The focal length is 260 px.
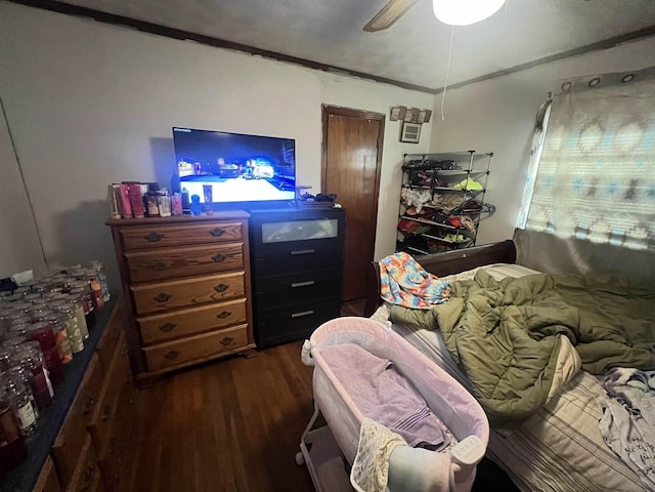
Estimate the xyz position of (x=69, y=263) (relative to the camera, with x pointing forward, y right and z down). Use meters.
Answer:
(1.76, -1.74, 0.12)

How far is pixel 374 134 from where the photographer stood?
8.59 ft

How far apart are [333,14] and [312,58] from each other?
2.26 ft

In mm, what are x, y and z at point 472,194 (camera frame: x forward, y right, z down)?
(2553, 1420, -507)

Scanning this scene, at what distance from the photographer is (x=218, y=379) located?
5.79 ft

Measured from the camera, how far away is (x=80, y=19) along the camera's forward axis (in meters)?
1.52

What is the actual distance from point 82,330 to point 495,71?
3.29 meters

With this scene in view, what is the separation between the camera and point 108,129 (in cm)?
170

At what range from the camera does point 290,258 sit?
76.5 inches

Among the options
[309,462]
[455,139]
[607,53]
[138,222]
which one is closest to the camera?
[309,462]

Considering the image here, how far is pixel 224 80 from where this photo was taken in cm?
193

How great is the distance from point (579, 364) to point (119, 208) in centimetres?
234

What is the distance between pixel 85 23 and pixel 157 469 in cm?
246

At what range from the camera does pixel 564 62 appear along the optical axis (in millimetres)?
1890

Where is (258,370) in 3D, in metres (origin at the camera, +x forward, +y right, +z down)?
(1.86, -0.49, 0.89)

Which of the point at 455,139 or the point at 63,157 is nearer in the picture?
the point at 63,157

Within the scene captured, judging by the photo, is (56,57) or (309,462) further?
(56,57)

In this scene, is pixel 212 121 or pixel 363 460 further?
pixel 212 121

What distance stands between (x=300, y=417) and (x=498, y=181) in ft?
8.14

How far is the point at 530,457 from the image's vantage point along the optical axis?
951mm

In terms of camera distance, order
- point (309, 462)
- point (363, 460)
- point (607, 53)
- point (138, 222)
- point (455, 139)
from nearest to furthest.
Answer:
point (363, 460)
point (309, 462)
point (138, 222)
point (607, 53)
point (455, 139)

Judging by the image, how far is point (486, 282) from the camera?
1.60 metres

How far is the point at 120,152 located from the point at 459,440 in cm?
241
